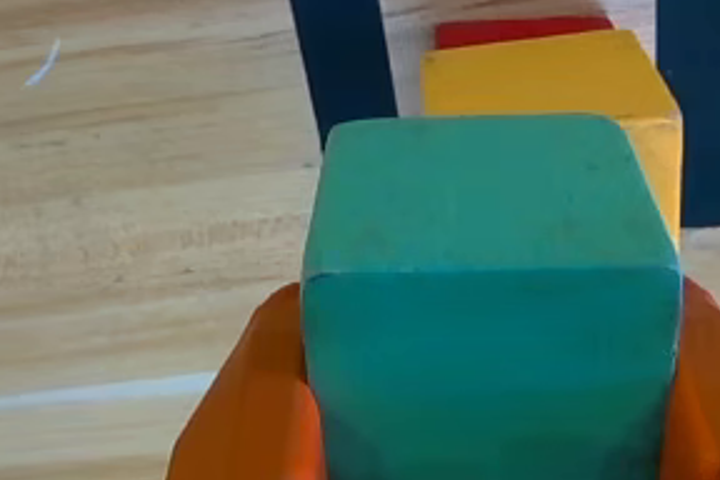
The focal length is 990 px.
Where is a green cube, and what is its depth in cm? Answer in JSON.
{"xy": [488, 261], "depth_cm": 10.8}
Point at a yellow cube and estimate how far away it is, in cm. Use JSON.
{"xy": [573, 73], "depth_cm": 16.9}
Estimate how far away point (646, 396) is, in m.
0.115
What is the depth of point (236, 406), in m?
0.111
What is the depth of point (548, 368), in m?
0.113
